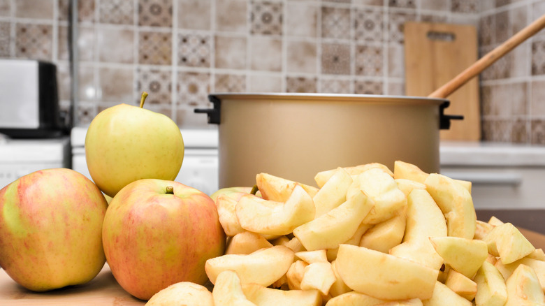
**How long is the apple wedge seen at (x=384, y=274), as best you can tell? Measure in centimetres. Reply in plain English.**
About 6.7 cm, I think.

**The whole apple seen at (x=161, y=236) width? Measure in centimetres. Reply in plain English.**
Close to 8.2 cm.

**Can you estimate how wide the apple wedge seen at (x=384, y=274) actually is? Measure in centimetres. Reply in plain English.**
About 2.9 cm.

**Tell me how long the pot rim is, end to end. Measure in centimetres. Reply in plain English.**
Maybe 21.9 cm.

